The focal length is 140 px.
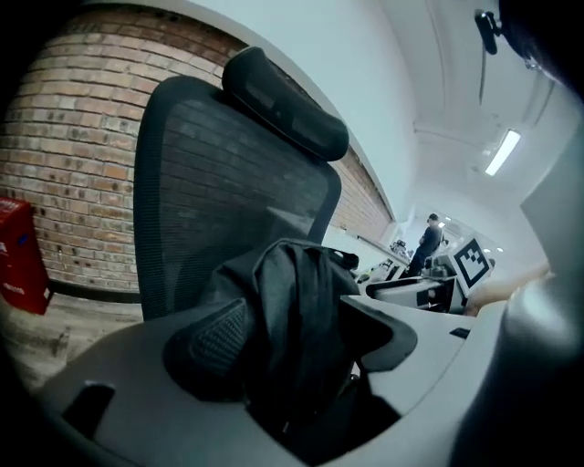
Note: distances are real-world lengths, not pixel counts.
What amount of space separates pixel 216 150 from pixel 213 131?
3.4cm

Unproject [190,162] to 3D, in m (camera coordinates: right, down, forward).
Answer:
(-0.162, -0.111, 0.174)

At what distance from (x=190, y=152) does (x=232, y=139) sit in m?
0.077

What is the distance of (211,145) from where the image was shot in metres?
0.187

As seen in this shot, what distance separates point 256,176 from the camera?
0.261 metres

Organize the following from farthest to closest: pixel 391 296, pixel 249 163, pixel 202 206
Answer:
pixel 249 163, pixel 202 206, pixel 391 296

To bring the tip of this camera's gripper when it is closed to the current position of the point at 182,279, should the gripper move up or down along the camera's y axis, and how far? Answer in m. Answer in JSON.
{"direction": "down", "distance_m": 0.031}

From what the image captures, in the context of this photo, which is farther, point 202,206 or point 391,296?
point 202,206

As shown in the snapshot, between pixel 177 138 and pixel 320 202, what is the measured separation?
0.369 meters

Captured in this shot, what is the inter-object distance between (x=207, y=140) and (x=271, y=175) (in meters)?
0.141

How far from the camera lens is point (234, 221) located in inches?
10.09

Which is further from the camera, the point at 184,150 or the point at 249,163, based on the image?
the point at 249,163

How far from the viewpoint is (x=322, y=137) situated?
1.041 feet

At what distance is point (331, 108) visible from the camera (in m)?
0.601

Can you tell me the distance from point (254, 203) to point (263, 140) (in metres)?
0.132

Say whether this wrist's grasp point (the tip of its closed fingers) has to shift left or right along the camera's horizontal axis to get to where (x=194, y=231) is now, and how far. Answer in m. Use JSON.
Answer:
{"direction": "left", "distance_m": 0.176}

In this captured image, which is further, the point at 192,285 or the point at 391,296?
the point at 192,285

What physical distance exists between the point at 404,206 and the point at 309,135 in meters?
3.404

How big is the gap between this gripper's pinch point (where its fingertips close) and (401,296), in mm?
148

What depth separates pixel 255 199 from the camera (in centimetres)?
27.4

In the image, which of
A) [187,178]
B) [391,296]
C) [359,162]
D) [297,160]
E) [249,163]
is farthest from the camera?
[359,162]

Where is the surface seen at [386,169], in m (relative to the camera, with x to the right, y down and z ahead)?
(1.054, -0.720, 1.294)

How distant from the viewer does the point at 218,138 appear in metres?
0.190

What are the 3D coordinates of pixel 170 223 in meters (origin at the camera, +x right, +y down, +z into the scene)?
(-0.195, -0.016, 0.177)

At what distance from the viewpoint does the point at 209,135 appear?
0.585 ft

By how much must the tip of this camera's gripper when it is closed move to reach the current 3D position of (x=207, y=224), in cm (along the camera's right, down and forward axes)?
(-15.9, -6.8, 11.2)

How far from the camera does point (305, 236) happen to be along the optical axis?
1.325 feet
